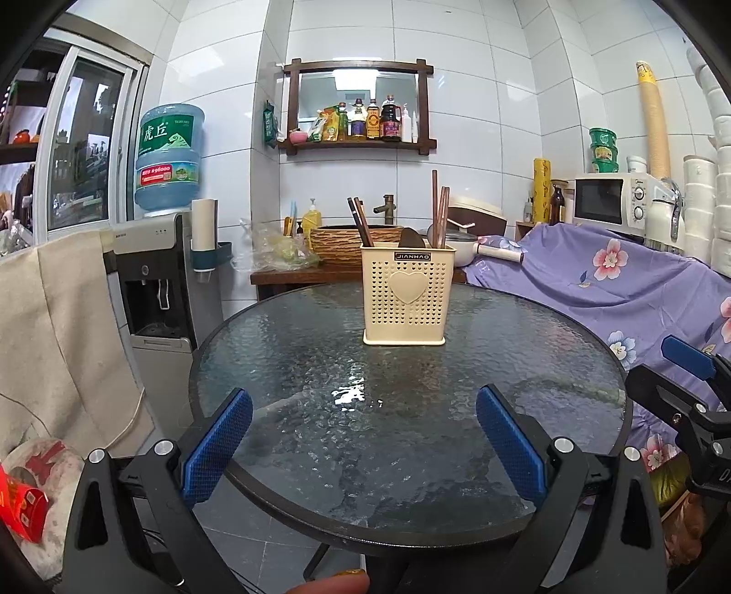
Where along the depth axis is the point at (x=503, y=449), counting from the camera?
Answer: approximately 8.3 cm
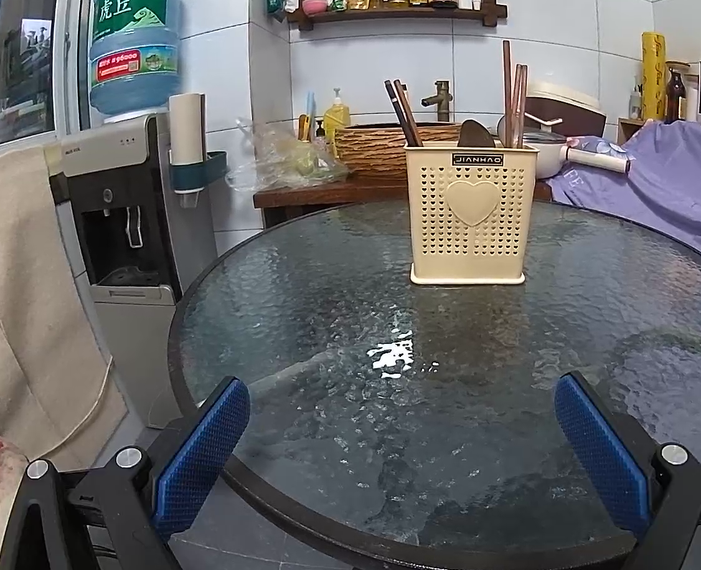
Where along the depth axis is the point at (x=536, y=128), counting from the camera?
Answer: approximately 94.2 cm
